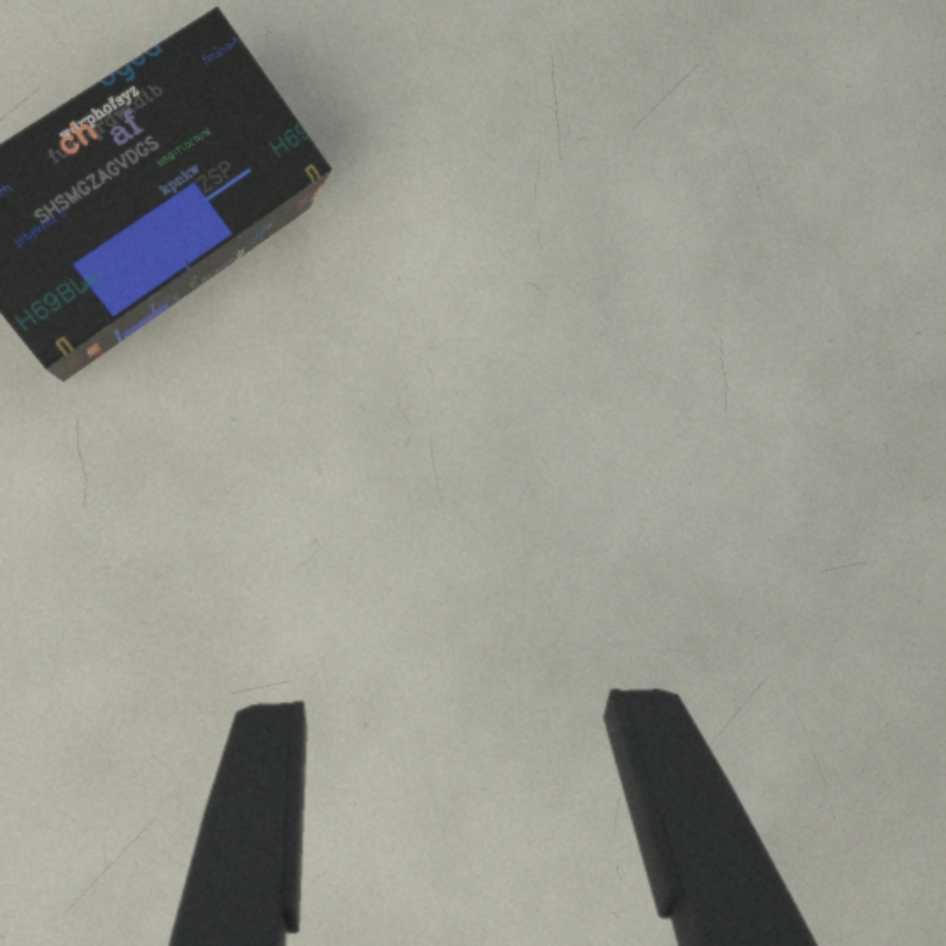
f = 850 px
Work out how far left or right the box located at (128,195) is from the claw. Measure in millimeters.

left 51 mm

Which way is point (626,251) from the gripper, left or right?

right

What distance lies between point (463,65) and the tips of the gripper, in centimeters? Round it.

15 cm

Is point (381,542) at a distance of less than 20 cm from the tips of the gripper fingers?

yes

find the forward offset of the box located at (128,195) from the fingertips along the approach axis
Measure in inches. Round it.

3 in

